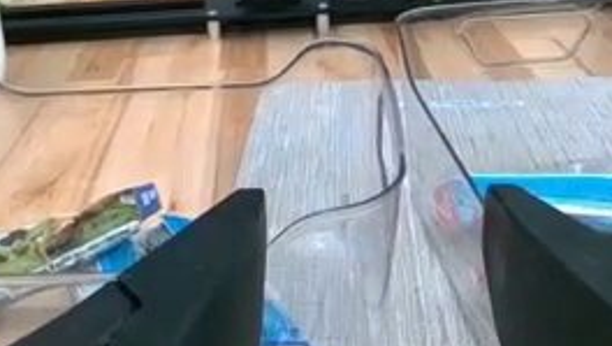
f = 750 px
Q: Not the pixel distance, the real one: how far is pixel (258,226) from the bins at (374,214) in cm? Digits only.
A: 34.8
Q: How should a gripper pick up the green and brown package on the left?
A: Pinch it gently and lift it straight up so that it clears the container's rim.
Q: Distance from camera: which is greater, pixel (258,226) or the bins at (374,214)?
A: bins at (374,214)
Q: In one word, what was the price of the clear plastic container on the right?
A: Unknown
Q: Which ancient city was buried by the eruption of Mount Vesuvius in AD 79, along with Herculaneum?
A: The city was Pompeii.
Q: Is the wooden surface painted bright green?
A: No, it's light brown.
